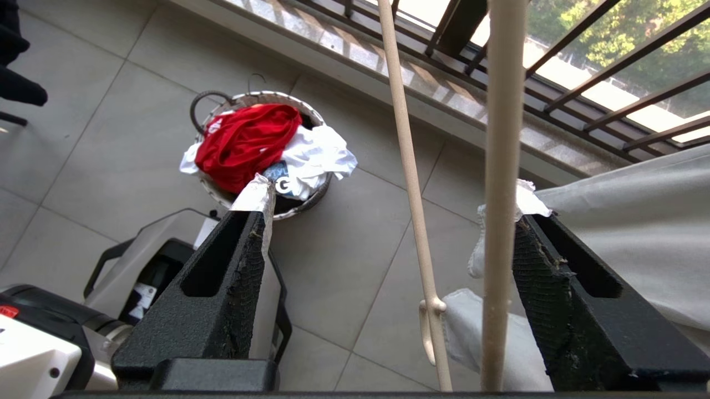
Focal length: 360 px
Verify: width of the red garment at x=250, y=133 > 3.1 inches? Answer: Yes.
